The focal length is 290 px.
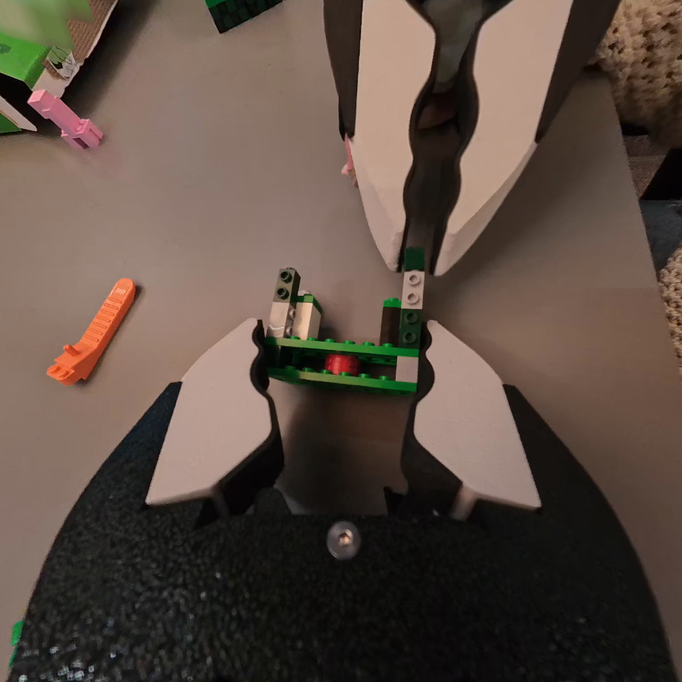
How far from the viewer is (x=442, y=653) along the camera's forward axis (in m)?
0.038

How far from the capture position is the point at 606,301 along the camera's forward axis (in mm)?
132

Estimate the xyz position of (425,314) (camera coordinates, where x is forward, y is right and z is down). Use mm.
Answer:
(148, 44, -14)

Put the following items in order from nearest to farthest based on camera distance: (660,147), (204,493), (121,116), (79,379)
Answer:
(204,493)
(79,379)
(660,147)
(121,116)

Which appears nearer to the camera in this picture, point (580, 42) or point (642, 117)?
point (580, 42)

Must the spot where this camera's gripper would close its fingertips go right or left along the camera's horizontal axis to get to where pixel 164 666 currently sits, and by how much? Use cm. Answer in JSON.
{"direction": "left", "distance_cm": 2.4}

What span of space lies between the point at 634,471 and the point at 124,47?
536 mm

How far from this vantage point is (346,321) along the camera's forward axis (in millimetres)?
156

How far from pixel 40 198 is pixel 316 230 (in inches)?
10.21

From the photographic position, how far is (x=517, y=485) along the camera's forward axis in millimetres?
62

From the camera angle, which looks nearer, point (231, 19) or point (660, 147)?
point (660, 147)

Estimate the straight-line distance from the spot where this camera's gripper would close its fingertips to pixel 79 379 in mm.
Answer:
170

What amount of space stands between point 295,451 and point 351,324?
0.230 feet

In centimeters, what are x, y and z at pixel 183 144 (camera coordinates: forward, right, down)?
(23.2, -12.8, -15.9)

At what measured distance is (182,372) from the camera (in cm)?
16.6

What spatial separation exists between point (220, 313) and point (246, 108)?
0.180m

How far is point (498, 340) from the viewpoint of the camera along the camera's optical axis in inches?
5.39

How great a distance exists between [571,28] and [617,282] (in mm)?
101

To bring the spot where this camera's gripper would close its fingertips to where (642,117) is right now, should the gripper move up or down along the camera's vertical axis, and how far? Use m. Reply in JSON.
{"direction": "up", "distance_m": 0.142}

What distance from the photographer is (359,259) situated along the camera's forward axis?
0.166m

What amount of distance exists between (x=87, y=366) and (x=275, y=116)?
0.220 meters

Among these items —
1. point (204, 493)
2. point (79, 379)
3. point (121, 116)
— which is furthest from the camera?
point (121, 116)

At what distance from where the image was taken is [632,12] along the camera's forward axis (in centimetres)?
15.5

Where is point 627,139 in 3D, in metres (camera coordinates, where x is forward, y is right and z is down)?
(0.845, 0.847, -0.595)

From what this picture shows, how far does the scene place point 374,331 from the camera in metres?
0.151

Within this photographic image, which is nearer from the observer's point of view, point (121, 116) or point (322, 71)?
point (322, 71)

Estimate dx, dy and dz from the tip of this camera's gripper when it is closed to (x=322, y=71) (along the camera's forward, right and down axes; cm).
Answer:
(8.2, -1.6, -20.3)
